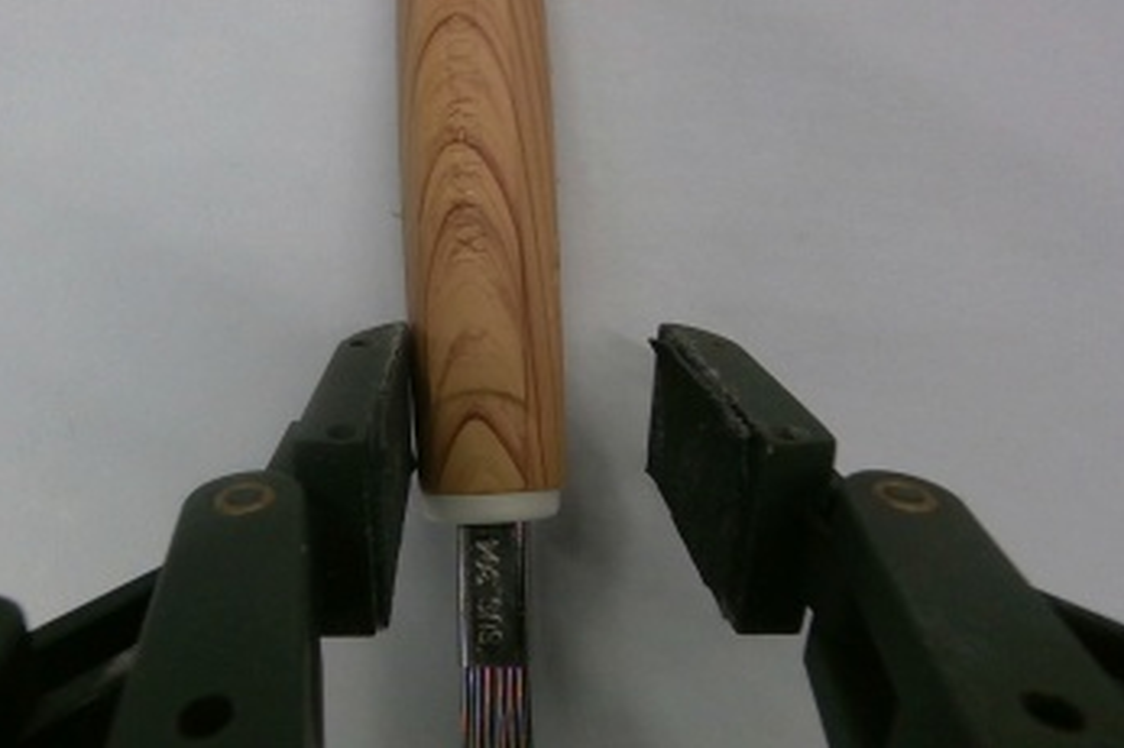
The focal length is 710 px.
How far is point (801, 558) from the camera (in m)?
0.071
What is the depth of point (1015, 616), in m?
0.053
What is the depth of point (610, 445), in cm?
11.6
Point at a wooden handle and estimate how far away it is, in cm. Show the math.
Location: (481, 228)
Endpoints: (407, 248), (559, 242)
Size in the image = √((559 - 407)² + (248 - 242)²) = 152 px
Real size ≈ 1.9 cm
Depth = focal length · real size / size in the image = 710 · 1.9 / 152 = 8.9 cm
